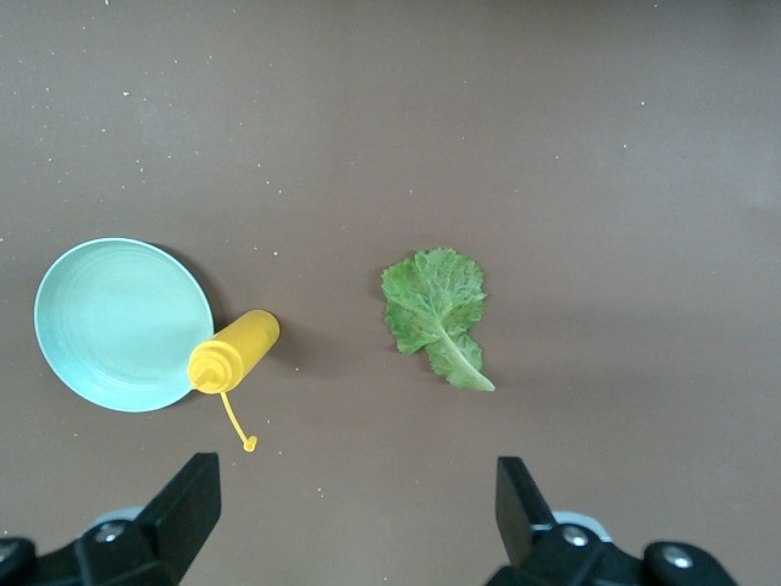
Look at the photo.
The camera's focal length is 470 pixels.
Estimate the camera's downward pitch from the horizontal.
About 79 deg
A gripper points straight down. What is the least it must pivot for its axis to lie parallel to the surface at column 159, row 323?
About 88 deg
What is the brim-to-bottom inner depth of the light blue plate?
About 2.0 centimetres
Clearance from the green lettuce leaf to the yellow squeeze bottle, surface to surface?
About 11.7 centimetres
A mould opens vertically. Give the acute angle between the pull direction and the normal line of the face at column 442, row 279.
About 12 deg
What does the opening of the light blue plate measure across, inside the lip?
About 18.2 centimetres
